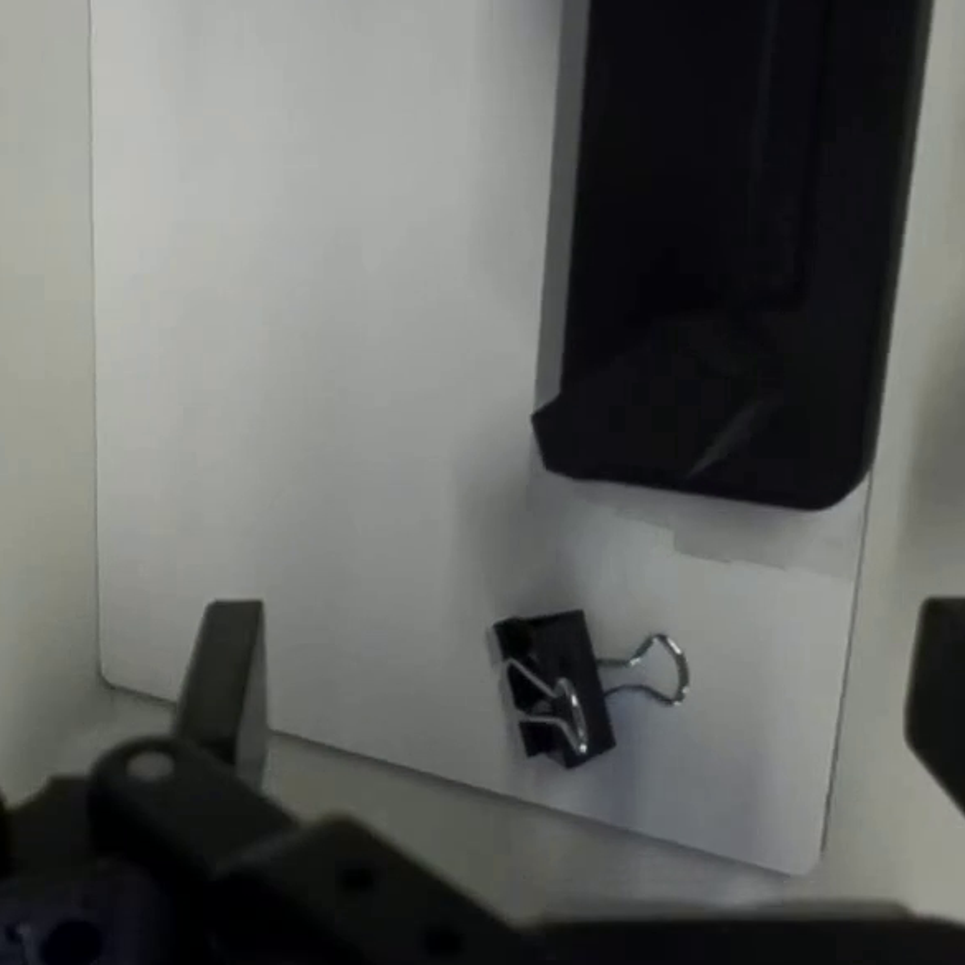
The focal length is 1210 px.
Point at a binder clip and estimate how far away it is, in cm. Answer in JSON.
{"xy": [555, 672], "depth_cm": 26.6}
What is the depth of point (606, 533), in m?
0.265
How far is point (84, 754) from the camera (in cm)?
34.7
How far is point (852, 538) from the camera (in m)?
0.240
